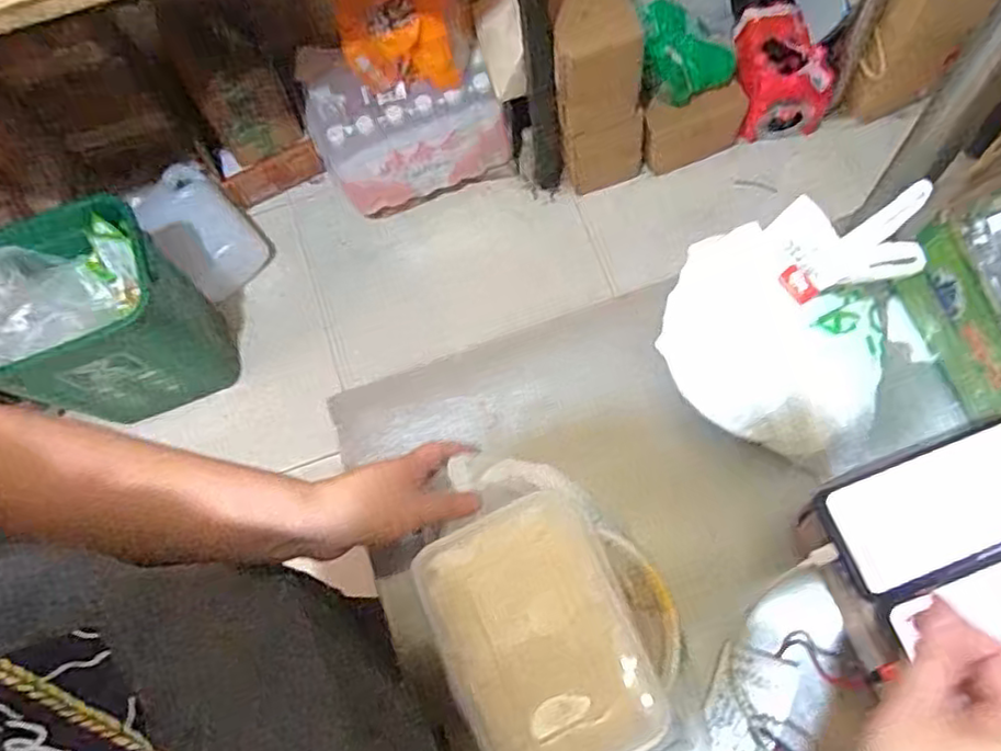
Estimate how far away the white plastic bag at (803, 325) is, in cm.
51.2
